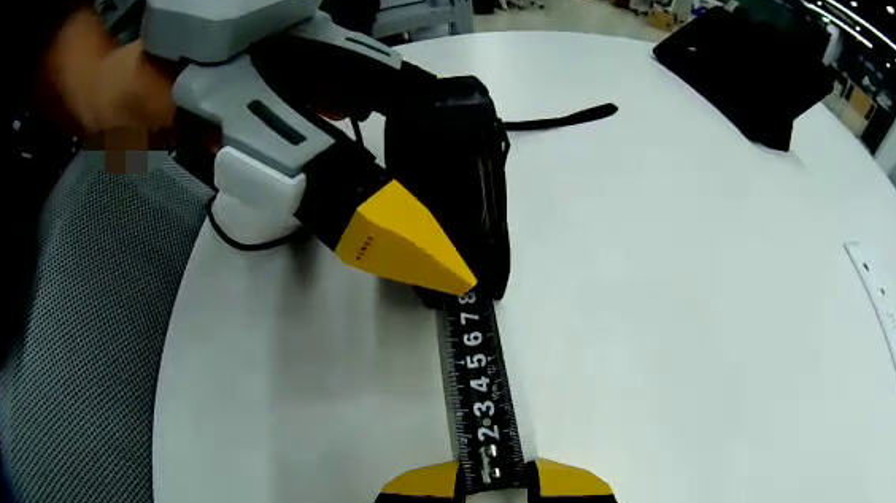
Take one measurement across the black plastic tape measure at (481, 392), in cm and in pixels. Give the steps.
Physical span ≈ 2.5 cm
Endpoints: (448, 398), (509, 387)
Span in the image = √((509 - 448)² + (398 - 387)²) = 62 px
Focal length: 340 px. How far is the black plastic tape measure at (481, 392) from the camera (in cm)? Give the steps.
Depth = focal length × physical span / span in the image = 340 × 2.5 / 62 = 13.7 cm
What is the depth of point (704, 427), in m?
0.131
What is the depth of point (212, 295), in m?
0.176
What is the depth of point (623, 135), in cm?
23.0
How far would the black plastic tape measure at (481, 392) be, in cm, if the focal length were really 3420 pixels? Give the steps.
Depth = focal length × physical span / span in the image = 3420 × 2.5 / 62 = 137.9 cm
